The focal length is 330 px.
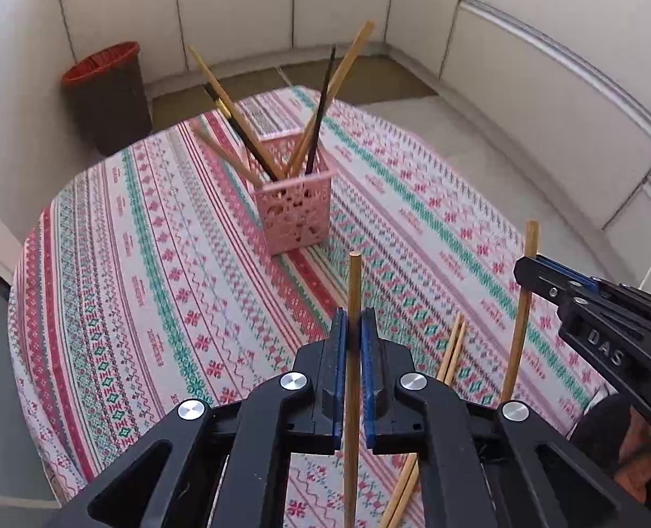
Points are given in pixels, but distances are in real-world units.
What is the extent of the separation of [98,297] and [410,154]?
0.452 meters

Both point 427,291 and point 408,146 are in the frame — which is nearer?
point 427,291

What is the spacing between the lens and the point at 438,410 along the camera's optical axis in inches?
2.71

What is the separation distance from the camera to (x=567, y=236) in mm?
702

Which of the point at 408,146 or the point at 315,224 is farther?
the point at 408,146

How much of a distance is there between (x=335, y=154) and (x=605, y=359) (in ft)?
1.335

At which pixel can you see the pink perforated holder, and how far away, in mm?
(295,210), 297 mm

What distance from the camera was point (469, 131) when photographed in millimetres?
919

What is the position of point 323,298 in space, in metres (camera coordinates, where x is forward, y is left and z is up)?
(0.320, 0.002, -0.033)

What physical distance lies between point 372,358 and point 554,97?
850mm

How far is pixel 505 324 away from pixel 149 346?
0.363 m

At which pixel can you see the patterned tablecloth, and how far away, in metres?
(144,263), 0.336 metres

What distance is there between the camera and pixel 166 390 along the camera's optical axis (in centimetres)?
26.3

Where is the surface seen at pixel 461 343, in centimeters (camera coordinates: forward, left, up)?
(29.3, -13.1, -7.9)

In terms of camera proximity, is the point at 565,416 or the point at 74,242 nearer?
the point at 565,416

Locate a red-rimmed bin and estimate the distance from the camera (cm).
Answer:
(110, 97), 66.8 cm

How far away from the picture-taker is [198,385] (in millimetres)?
269

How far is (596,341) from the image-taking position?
0.300ft

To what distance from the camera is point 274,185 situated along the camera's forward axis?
0.262 metres

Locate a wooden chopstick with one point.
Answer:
(354, 295)

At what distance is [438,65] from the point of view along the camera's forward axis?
0.922 metres
